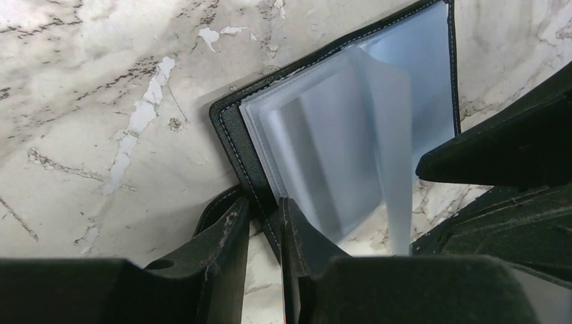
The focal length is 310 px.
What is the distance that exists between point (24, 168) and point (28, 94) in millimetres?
26

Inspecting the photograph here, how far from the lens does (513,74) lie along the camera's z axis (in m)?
0.25

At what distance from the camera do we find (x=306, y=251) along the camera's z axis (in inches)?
3.25

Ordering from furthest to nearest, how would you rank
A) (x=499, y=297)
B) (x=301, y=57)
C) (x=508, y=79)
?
(x=508, y=79)
(x=301, y=57)
(x=499, y=297)

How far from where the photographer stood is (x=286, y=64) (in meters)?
0.15

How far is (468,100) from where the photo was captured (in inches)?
8.90

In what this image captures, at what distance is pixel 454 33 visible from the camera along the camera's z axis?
0.620 feet

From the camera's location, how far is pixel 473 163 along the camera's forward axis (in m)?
0.15

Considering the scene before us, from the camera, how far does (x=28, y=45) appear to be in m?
0.10

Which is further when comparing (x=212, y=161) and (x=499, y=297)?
(x=212, y=161)

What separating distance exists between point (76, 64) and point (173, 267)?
0.08 metres

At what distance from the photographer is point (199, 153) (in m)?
0.14

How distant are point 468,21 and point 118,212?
0.23m

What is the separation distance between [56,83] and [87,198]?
0.143 feet

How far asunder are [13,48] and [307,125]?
0.11m

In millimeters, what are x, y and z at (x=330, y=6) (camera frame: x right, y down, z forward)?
(21, -74, 150)

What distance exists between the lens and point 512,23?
22.6 cm

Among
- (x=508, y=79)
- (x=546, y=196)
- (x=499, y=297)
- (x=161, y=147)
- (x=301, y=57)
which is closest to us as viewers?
(x=499, y=297)

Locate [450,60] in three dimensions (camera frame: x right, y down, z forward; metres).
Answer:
(0.098, -0.061, 0.188)

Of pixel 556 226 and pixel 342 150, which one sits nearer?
pixel 556 226

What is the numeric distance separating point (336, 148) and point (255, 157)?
4.4 centimetres

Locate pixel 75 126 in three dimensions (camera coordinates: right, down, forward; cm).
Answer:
(-7.6, -1.3, 11.2)

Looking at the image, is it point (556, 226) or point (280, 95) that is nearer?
point (556, 226)
